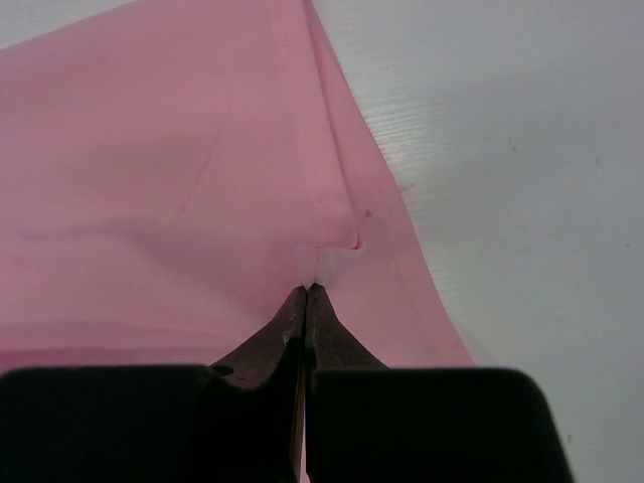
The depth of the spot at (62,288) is 20.4 centimetres.
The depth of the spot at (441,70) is 19.6 centimetres.
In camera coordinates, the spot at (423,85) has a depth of 19.6 centimetres.
